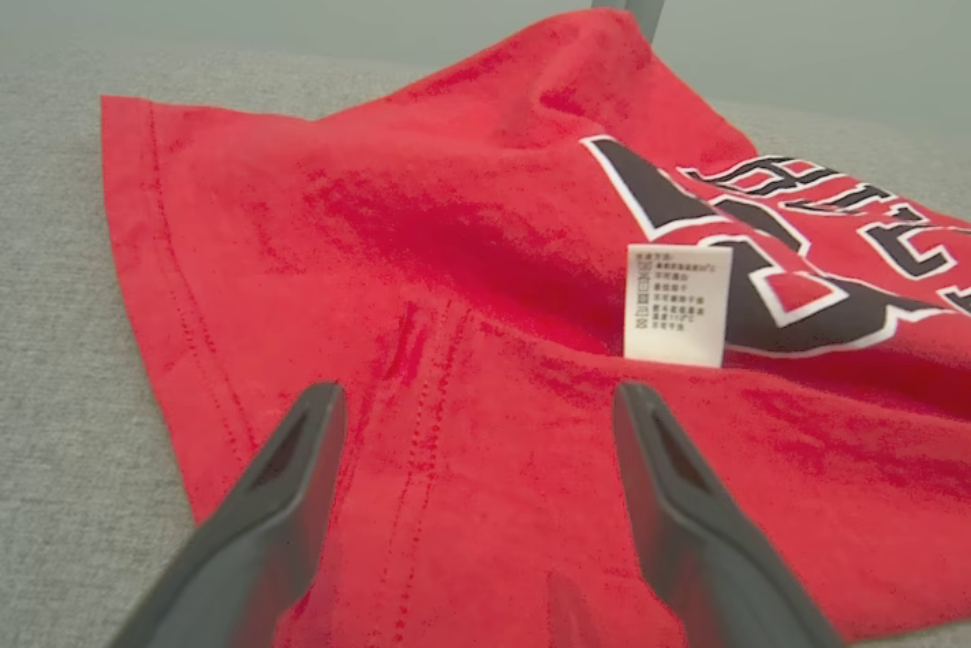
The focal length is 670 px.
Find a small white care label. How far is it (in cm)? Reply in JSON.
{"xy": [680, 274], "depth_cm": 17.2}
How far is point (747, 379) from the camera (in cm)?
17.2
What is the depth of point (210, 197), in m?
0.210
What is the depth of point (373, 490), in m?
0.149
